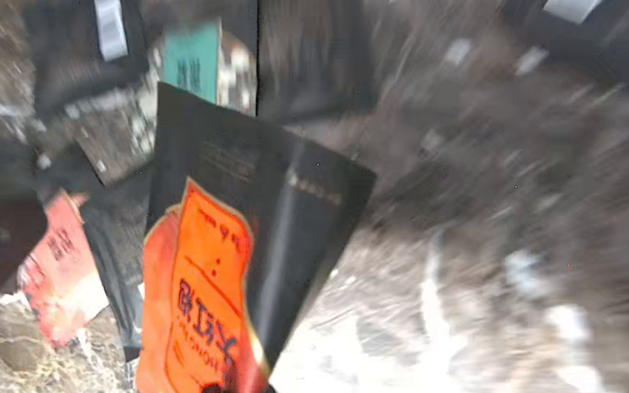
How much distance lies between the spot at pixel <51, 205> and the spot at pixel <28, 141>, point to point? (in centimeters) -> Approximately 4.7 centimeters
How far is the spot at pixel <249, 49> from the spot at pixel <379, 41>? (in centimeters) -> Approximately 6.6 centimeters
Can you tell if the spot at pixel <511, 21> is more than 29 centimeters away from the camera? -> No
From this vantage point, how far off is the spot at pixel <379, 41>? (in centimeters) -> Approximately 23.1 centimeters
Please tell me whether the spot at pixel <28, 141> or the spot at pixel <243, 382> is farther from the camera. -> The spot at pixel <28, 141>
distance camera the spot at pixel <372, 122>
(in centimeters) -> Approximately 23.1 centimeters
